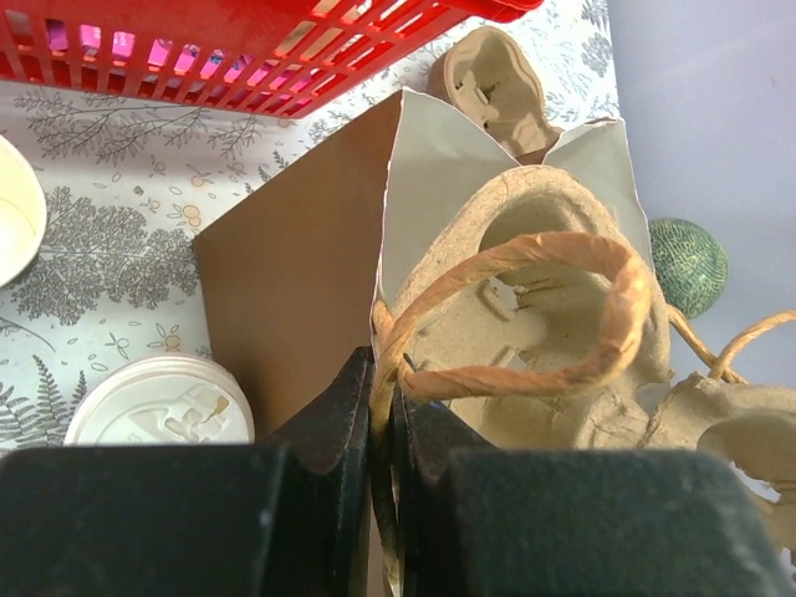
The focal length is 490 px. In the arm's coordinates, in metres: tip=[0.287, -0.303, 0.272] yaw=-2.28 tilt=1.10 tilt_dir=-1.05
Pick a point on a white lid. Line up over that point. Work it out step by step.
White lid: at (167, 398)
Spot straight below the gripper: (383, 362)
Gap right in the picture ≈ -0.040 m
Gap up in the picture ≈ -0.019 m
Picture right, in the arm's axes = (cos(yaw), sin(yaw)) = (cos(-2.28), sin(-2.28)) = (-0.651, -0.759)
Picture up, in the arm's axes = (-sin(yaw), cos(yaw)) = (0.759, -0.651)
Move = gap right · picture right + gap up · picture up = -0.040 · (-0.651, -0.759) + (-0.019) · (0.759, -0.651) = (0.012, 0.043) m
New position = tip + move = (0.287, -0.303) + (0.012, 0.043) = (0.299, -0.260) m
Length of the move = √(0.012² + 0.043²) = 0.045 m
Already lined up (within 0.02 m)? 0.045 ≥ 0.02, so no
